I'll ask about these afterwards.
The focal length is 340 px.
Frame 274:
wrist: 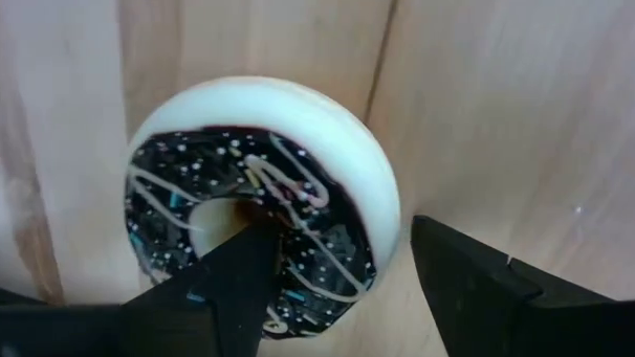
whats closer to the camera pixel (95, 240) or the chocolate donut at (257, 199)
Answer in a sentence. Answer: Between pixel (95, 240) and the chocolate donut at (257, 199), the lens is nearest to the chocolate donut at (257, 199).
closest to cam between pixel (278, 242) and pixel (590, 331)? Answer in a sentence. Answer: Comparing pixel (278, 242) and pixel (590, 331), the smaller distance from the camera belongs to pixel (590, 331).
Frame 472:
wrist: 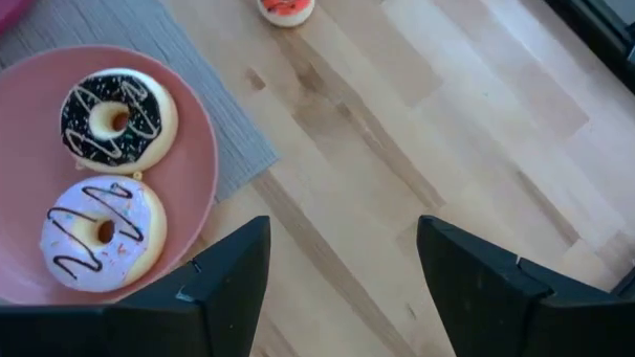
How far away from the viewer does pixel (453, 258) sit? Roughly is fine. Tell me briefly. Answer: The camera's distance to pixel (453, 258) comes out to 86 mm.
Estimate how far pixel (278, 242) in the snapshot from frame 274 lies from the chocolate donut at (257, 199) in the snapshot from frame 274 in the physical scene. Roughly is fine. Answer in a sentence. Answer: The real-world distance between the chocolate donut at (257, 199) in the snapshot from frame 274 and pixel (278, 242) in the snapshot from frame 274 is approximately 15 mm.
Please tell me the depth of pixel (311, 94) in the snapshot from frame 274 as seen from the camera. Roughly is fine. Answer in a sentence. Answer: The range from the camera to pixel (311, 94) in the snapshot from frame 274 is 95 mm.
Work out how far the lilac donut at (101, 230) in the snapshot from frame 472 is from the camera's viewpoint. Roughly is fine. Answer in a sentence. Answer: The depth of the lilac donut at (101, 230) in the snapshot from frame 472 is 241 mm.
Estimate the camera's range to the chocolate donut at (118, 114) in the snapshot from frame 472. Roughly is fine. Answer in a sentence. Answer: The chocolate donut at (118, 114) in the snapshot from frame 472 sits 262 mm from the camera.
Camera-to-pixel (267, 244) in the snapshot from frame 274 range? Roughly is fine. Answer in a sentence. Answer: Judging by eye, pixel (267, 244) in the snapshot from frame 274 is 89 mm from the camera.
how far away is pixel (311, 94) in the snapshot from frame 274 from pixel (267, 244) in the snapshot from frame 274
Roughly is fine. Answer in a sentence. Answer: From pixel (267, 244) in the snapshot from frame 274 to pixel (311, 94) in the snapshot from frame 274 it is 42 mm.
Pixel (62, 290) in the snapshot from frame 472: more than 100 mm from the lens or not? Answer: yes
